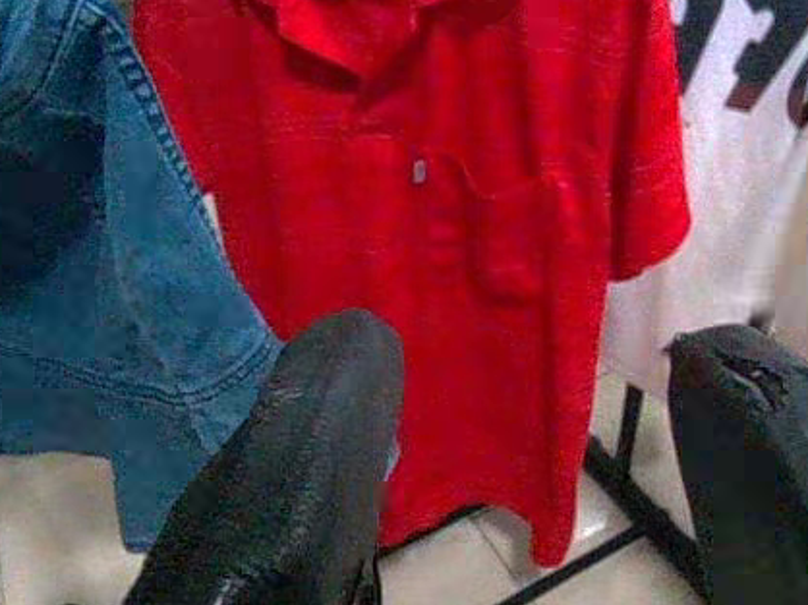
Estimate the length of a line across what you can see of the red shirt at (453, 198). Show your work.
True span ≈ 34.0 cm
Edge pixels: (215, 198), (685, 198)
Span in the image = 685 − 215 = 470 px
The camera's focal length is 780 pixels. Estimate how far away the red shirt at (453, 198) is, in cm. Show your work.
Distance from the camera = focal length × true span / span in the image = 780 × 34.0 / 470 = 56.4 cm
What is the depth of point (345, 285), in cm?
59.7
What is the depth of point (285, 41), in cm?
48.7
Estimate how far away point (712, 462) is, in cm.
8.4
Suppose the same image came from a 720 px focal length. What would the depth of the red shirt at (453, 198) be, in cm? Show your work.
Distance from the camera = focal length × true span / span in the image = 720 × 34.0 / 470 = 52.1 cm
